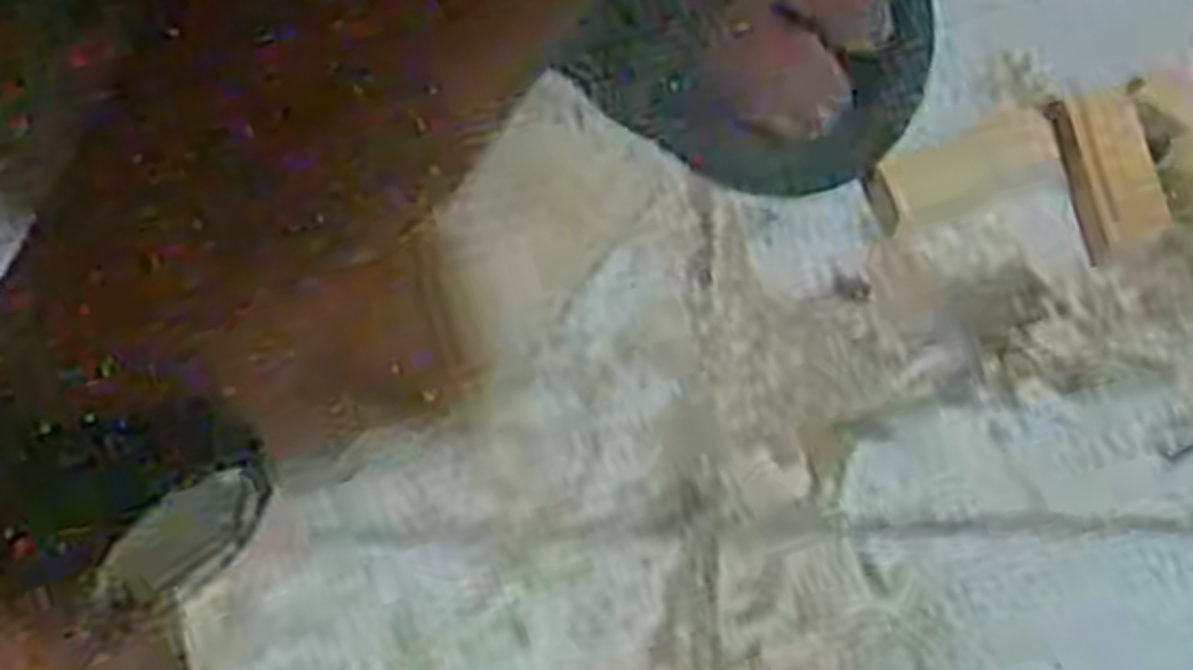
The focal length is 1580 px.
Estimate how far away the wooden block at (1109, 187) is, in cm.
45.9
